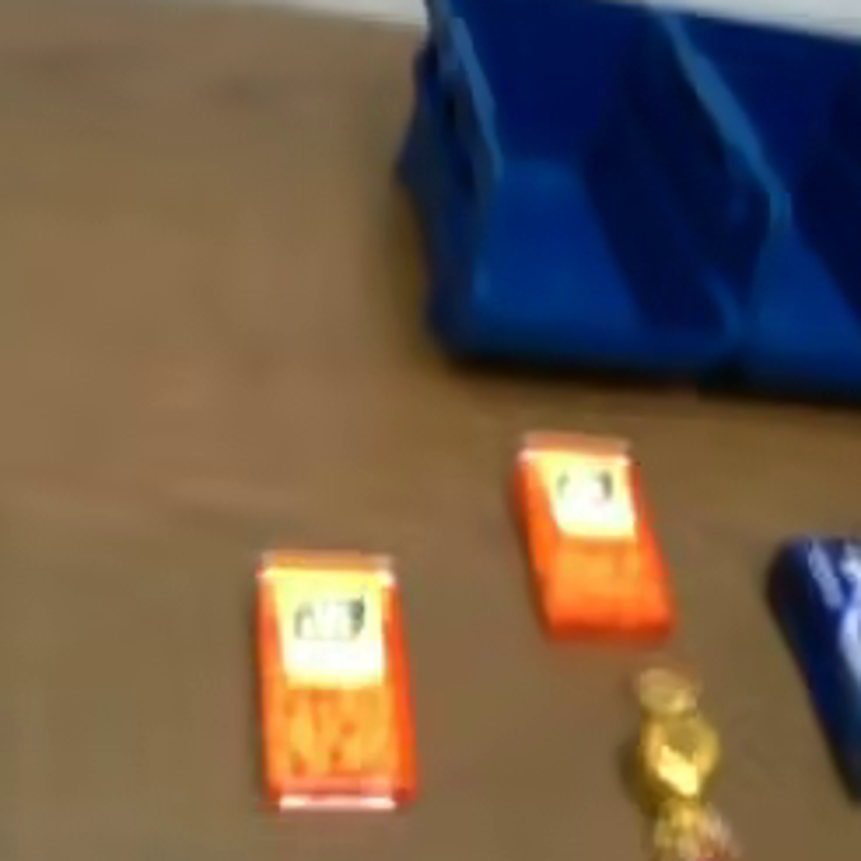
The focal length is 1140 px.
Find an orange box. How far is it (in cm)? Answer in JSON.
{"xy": [334, 638], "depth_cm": 38.4}
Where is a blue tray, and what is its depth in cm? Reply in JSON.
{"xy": [729, 131], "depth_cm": 52.7}
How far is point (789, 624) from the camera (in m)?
0.430
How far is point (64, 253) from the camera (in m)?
0.512
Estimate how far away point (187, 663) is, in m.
0.372
